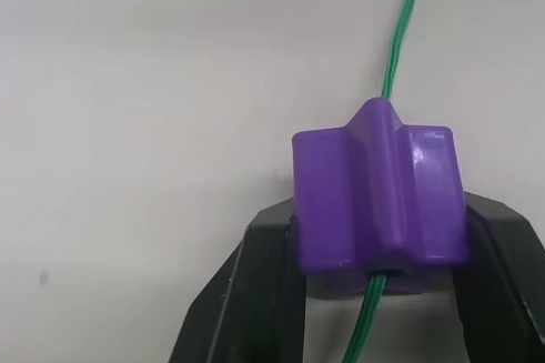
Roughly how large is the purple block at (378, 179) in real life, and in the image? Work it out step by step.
Real size ~ 3.1 cm
Edges: (375, 98), (382, 271)
Size in pixels = sqrt((382 - 375)**2 + (271 - 98)**2) = 173 px
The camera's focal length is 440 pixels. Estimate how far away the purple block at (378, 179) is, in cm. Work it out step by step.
Depth = focal length * real size / size in pixels = 440 * 3.1 / 173 = 7.9 cm
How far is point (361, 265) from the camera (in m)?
0.076
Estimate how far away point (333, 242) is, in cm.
7.8
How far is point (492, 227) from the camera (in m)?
0.073
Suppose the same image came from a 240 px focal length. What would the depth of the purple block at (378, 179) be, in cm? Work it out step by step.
Depth = focal length * real size / size in pixels = 240 * 3.1 / 173 = 4.3 cm
